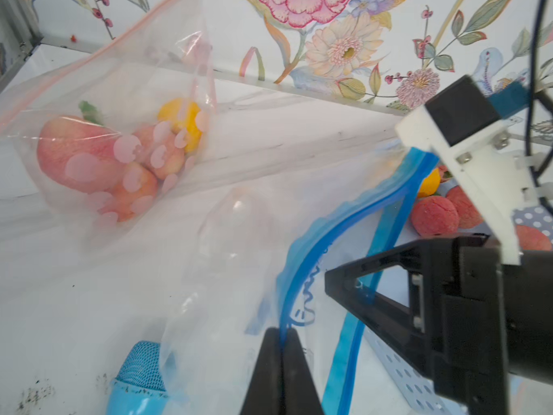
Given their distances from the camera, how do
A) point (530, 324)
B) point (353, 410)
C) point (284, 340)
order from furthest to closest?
point (353, 410), point (530, 324), point (284, 340)

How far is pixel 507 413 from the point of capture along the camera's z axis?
10.7cm

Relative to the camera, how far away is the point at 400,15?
433mm

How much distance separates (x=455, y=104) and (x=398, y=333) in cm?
11.7

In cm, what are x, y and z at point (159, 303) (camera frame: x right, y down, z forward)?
(-12.2, 9.2, 29.1)

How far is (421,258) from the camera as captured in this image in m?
0.138

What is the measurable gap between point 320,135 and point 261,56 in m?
0.177

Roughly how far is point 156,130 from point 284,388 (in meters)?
0.268

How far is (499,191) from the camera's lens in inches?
5.44

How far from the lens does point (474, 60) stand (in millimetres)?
508

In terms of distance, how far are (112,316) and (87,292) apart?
3.5cm

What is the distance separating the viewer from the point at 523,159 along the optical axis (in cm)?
14.2

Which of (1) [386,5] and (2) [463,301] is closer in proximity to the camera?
(2) [463,301]

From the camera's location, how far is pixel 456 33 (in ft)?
1.518

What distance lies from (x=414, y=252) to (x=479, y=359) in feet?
0.156

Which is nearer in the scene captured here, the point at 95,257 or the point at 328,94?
the point at 95,257

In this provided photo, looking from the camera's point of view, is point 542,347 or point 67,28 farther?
point 67,28

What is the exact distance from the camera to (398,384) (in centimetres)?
29.0

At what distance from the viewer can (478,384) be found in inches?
4.44

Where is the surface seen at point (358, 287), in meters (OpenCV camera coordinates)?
(0.052, 0.047, 0.174)

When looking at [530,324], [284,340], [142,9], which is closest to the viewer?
[284,340]

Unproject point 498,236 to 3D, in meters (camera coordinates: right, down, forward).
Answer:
(0.106, 0.013, 0.129)

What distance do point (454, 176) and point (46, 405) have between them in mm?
346
